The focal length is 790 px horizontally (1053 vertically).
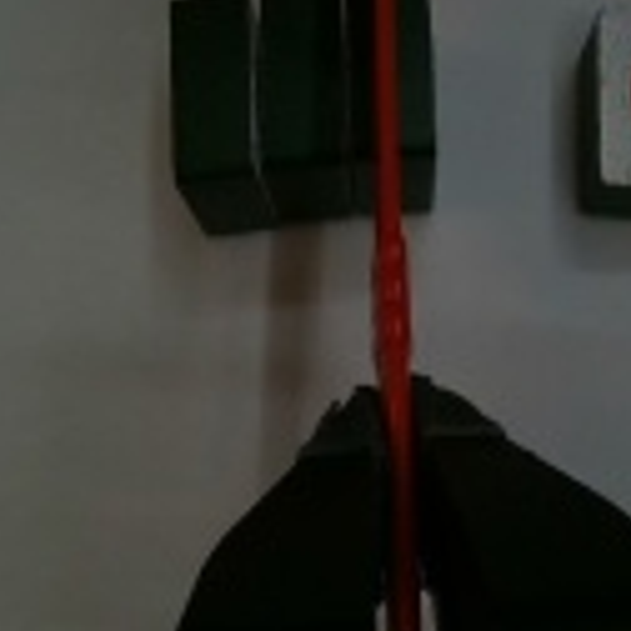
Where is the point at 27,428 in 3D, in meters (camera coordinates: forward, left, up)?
(0.225, 0.081, -0.024)

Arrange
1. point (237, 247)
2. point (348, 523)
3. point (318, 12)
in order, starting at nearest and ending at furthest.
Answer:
point (348, 523), point (318, 12), point (237, 247)

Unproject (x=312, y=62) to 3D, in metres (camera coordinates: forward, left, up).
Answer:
(0.188, 0.000, 0.045)

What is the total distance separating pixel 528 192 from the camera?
8.67 inches

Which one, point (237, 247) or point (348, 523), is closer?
point (348, 523)

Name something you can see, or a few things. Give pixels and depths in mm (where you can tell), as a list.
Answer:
- knife [388,122]
- roll [302,92]: 187 mm

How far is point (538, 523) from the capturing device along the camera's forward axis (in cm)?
8.6

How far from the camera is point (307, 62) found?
0.188 m

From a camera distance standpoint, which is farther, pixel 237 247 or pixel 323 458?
pixel 237 247

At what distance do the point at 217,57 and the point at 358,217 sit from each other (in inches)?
2.12

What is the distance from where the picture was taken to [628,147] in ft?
0.653

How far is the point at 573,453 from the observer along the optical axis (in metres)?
0.208

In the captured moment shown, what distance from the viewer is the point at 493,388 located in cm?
21.3

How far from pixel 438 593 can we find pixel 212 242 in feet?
0.443

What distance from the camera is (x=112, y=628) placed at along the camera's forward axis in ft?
0.701

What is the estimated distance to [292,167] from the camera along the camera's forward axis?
0.615 ft

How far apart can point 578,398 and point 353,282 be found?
0.067 meters

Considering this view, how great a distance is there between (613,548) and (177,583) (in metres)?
0.154
